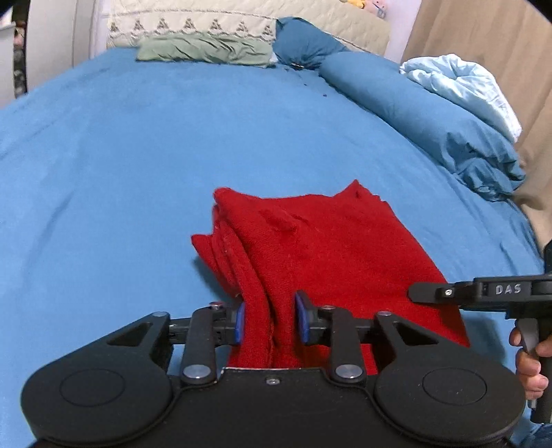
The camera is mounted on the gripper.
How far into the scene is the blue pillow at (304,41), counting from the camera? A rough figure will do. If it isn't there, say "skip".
That's 108 centimeters.

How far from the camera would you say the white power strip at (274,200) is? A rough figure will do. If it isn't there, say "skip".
skip

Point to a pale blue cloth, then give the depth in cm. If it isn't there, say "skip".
(462,86), 48 centimeters

